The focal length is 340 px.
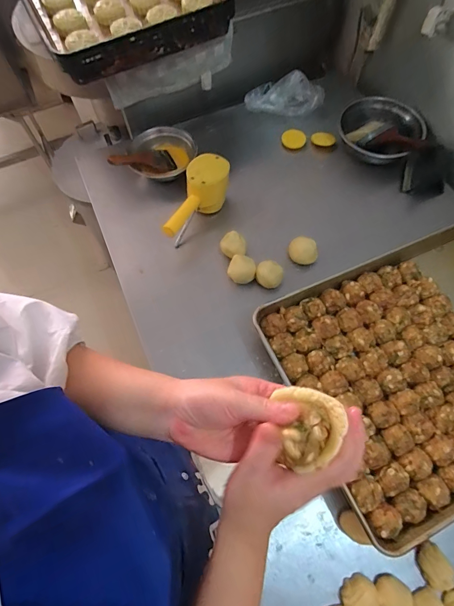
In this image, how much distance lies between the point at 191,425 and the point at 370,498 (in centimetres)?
34.7

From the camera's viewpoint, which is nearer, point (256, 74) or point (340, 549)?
point (340, 549)

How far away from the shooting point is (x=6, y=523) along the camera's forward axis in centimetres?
15.8

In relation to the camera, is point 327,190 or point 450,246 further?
point 327,190

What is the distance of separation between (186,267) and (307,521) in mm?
513

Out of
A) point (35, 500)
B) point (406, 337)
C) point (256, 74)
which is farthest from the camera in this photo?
point (256, 74)

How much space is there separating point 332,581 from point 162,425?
0.41 m

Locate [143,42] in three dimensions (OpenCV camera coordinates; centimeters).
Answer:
(-17.0, -52.9, 69.0)

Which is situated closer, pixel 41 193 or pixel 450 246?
pixel 450 246

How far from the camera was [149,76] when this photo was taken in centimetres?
78.4

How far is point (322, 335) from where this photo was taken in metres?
0.60

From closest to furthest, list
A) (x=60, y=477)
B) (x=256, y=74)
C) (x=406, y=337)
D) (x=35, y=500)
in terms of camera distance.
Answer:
(x=35, y=500), (x=60, y=477), (x=406, y=337), (x=256, y=74)

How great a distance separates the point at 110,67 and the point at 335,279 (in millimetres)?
633

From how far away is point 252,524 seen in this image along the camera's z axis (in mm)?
289

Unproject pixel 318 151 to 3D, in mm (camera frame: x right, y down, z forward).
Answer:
(233, -384, 865)

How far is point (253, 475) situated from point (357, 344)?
15.16 inches

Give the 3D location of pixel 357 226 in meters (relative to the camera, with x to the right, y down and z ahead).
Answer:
(0.319, -0.188, 0.834)

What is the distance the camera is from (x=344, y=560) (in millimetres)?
511

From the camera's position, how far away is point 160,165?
2.660ft

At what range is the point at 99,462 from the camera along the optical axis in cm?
22.9

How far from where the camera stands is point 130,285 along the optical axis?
0.73 meters

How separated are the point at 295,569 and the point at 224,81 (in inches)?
44.98

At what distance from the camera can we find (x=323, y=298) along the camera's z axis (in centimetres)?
63.4
